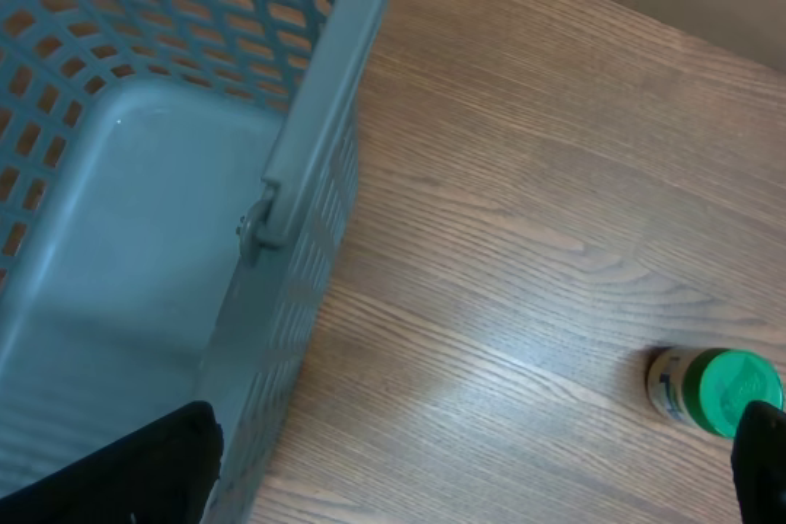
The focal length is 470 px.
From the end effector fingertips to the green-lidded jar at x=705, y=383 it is 25.2 cm.
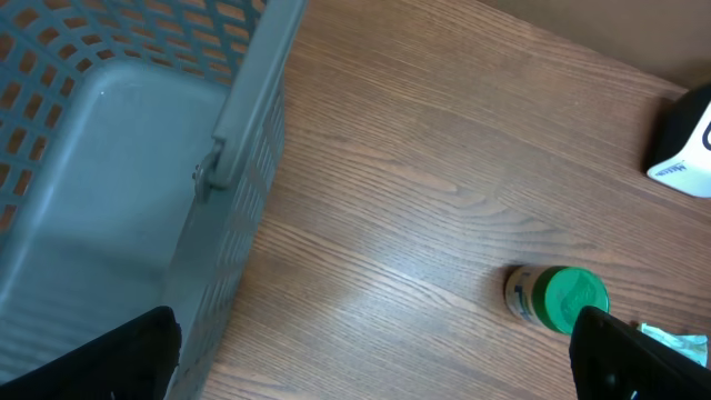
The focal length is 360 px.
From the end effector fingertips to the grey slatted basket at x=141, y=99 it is 43.8 cm.
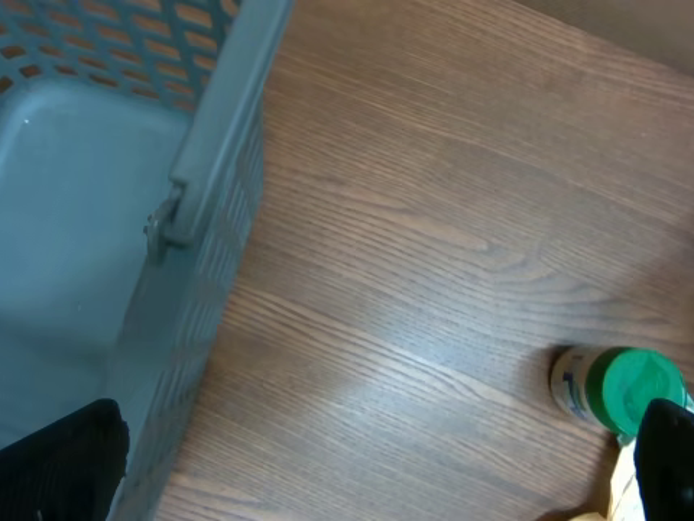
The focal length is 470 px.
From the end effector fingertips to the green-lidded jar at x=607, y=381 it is 25.2 cm.
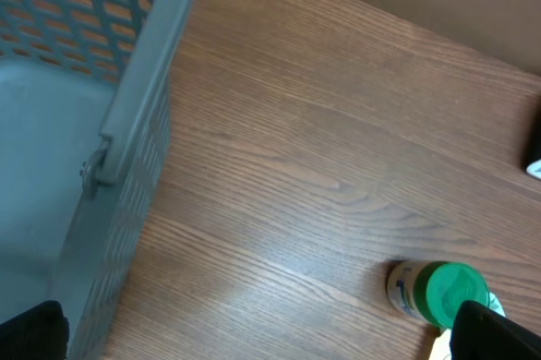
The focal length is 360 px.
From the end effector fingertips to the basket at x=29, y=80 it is 44.9 cm.
